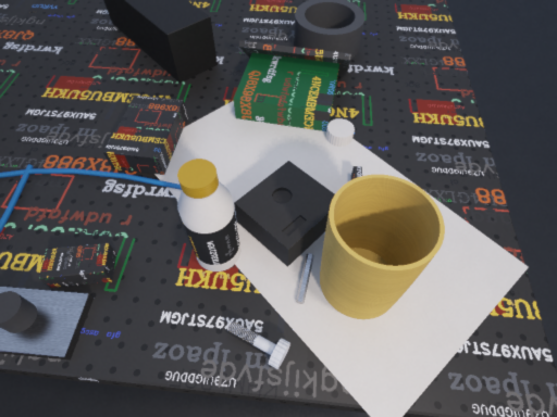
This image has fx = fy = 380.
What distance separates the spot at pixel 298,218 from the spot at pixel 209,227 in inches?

4

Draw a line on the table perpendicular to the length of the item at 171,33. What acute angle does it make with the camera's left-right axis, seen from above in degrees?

41

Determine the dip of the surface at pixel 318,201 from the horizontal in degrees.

0

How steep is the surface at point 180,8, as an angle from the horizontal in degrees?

0

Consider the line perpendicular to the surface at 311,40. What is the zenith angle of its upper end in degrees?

90

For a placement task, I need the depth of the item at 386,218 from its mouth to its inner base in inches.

4

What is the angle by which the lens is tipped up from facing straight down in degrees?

34

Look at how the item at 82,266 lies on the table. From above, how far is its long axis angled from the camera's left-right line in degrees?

6

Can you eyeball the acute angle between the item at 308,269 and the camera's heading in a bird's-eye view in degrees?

13

